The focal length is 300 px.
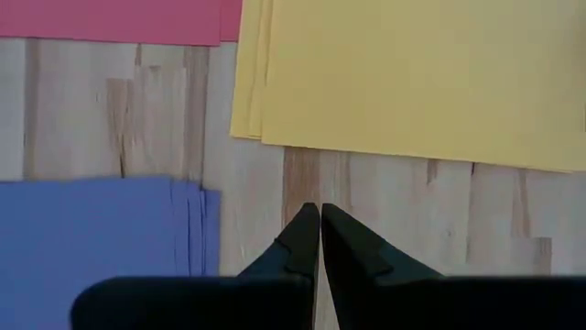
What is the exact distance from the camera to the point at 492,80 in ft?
0.924

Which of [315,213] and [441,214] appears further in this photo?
[441,214]

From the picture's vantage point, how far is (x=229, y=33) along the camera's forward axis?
0.856ft

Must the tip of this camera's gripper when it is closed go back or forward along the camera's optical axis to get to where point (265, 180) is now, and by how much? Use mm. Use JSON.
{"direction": "forward", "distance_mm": 159}

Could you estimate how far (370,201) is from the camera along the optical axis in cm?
27.6

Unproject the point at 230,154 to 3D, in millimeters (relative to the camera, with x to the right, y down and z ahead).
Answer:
(-58, -12, 265)

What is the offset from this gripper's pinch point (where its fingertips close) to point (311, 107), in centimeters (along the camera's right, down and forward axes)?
(0.5, -7.4, 15.8)

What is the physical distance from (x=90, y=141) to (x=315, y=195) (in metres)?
0.203

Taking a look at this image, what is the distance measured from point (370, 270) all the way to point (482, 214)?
0.282 m

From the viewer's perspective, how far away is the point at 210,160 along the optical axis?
0.264 m

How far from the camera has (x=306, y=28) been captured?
264 mm

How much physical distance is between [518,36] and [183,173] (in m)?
0.341

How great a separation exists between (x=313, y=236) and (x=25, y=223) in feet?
0.970

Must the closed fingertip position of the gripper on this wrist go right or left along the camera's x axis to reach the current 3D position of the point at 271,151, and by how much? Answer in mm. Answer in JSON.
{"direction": "left", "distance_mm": 32}

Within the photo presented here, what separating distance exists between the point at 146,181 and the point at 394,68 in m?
0.244

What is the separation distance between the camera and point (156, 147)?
10.21 inches

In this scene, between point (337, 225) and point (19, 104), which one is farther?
point (19, 104)

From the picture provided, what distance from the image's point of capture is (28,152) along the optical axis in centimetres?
25.1

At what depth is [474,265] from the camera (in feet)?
0.940

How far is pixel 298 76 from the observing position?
26.5 centimetres

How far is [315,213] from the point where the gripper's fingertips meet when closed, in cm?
1.5

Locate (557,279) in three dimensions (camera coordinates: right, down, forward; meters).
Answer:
(0.032, 0.013, 0.035)

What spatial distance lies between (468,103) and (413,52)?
7.2cm

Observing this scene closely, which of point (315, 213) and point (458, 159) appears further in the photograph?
point (458, 159)

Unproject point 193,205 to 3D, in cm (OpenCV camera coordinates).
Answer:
(-9.0, 3.3, 26.3)
